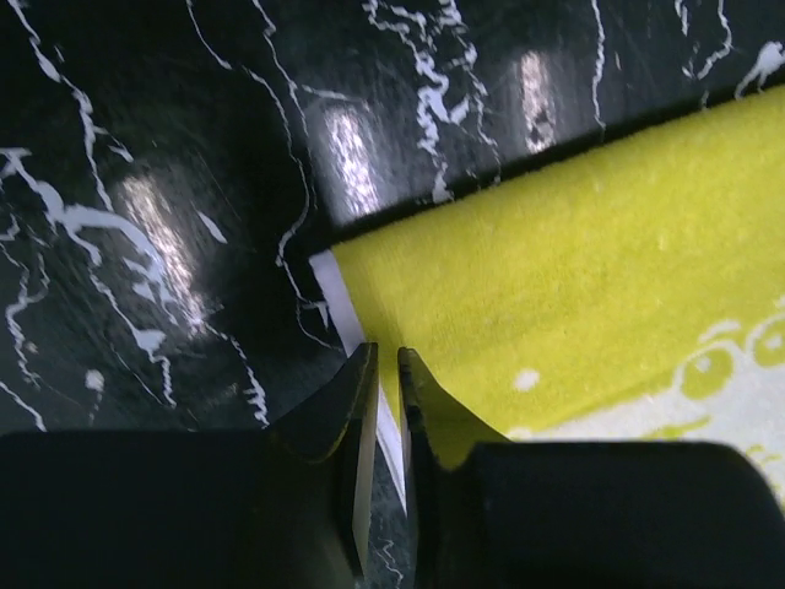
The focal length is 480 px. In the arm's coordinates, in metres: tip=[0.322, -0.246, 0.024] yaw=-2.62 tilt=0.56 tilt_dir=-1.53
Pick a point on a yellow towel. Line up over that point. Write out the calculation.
Yellow towel: pixel (597, 297)
Where the gripper would land: (385, 355)
Error right in the picture ≈ 0.075 m
Error up in the picture ≈ 0.014 m
Picture right, in the arm's axes = (cos(yaw), sin(yaw)) = (cos(-2.62), sin(-2.62)) = (-0.867, -0.498)
Picture up, in the arm's axes = (-sin(yaw), cos(yaw)) = (0.498, -0.867)
Move = error right × picture right + error up × picture up = 0.075 × (-0.867, -0.498) + 0.014 × (0.498, -0.867) = (-0.058, -0.049) m
Target = tip + move = (0.322, -0.246) + (-0.058, -0.049) = (0.264, -0.295) m
Length of the move = √((-0.058)² + (-0.049)²) = 0.076 m
Lined up before the move (within 0.02 m)? 0.076 ≥ 0.02, so no
